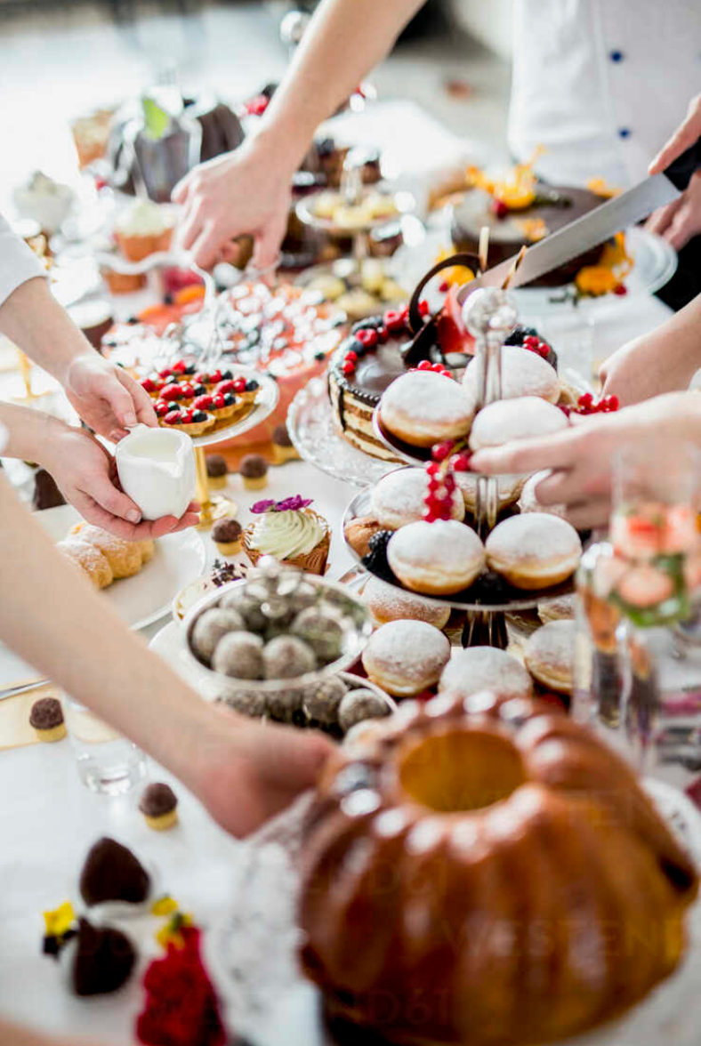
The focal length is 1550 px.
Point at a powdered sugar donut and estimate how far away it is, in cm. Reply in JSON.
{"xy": [534, 551], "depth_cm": 119.8}
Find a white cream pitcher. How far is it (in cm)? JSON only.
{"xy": [157, 470], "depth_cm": 134.5}
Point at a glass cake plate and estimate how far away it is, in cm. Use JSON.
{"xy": [327, 439], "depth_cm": 156.7}
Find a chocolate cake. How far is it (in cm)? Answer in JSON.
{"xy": [518, 224], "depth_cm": 188.9}
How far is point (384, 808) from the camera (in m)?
0.953
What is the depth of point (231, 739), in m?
1.039
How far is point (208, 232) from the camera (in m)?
1.743
